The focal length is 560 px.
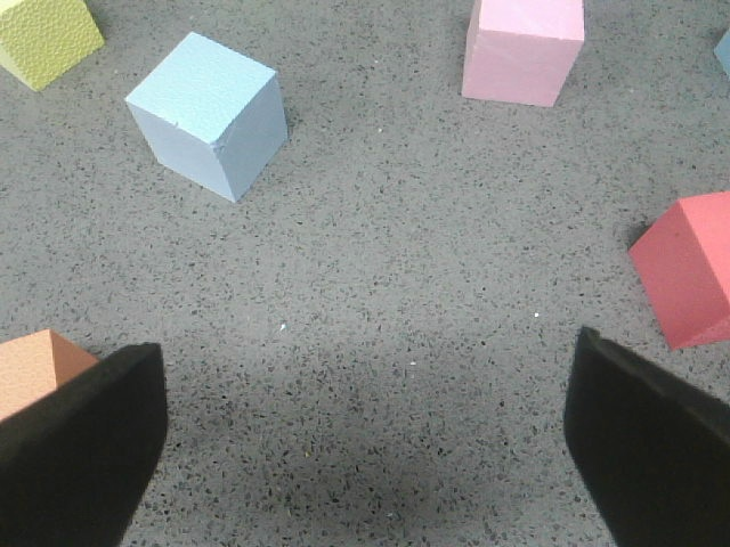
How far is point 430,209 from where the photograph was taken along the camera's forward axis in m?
0.35

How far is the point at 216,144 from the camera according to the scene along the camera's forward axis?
29.5 cm

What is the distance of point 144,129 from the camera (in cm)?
32.4

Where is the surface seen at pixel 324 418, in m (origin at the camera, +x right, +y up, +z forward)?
(-0.021, -0.088, 0.289)

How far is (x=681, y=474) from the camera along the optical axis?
0.234ft

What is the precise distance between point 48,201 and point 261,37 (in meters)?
0.18

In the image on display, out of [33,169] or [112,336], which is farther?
[33,169]

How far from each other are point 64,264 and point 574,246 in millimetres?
299

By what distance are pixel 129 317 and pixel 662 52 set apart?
399mm

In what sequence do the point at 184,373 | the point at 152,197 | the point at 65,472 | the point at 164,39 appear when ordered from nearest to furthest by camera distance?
the point at 65,472 → the point at 184,373 → the point at 152,197 → the point at 164,39

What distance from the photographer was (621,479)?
84mm

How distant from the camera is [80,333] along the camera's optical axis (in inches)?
12.13

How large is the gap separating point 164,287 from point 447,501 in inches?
7.49

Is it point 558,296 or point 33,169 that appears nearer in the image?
point 558,296

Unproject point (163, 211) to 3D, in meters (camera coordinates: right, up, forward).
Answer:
(-0.124, 0.023, 0.343)

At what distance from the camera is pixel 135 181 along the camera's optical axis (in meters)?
0.35

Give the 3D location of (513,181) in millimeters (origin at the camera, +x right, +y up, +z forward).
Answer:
(94, 42, 356)

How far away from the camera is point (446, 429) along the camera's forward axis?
0.29m

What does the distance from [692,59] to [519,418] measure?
0.964 feet

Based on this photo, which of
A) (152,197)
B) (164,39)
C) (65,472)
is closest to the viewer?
(65,472)

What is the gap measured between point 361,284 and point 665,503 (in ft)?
0.83

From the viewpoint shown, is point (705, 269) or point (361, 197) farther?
point (361, 197)

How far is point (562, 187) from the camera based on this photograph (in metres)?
0.35
